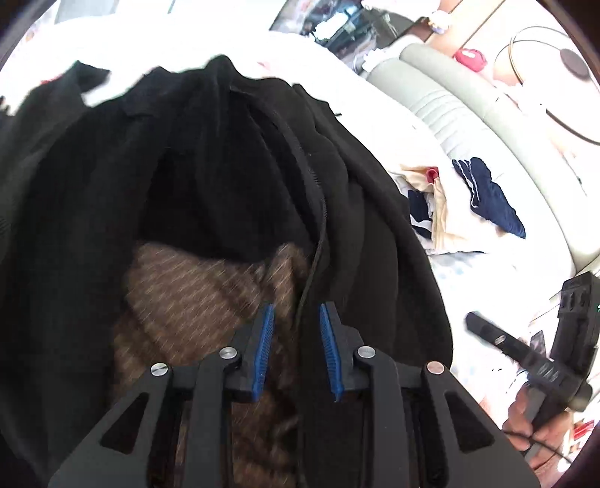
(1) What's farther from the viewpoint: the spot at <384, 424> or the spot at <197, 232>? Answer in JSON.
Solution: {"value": "spot at <197, 232>"}
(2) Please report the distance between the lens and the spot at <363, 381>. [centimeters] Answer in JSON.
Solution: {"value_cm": 6.5}
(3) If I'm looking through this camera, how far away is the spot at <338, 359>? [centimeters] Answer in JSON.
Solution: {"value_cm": 7.5}
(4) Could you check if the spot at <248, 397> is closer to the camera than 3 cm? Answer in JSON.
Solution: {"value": false}
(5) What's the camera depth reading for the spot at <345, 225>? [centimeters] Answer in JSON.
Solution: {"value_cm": 16.2}
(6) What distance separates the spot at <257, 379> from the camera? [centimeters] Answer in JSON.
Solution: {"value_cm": 6.6}
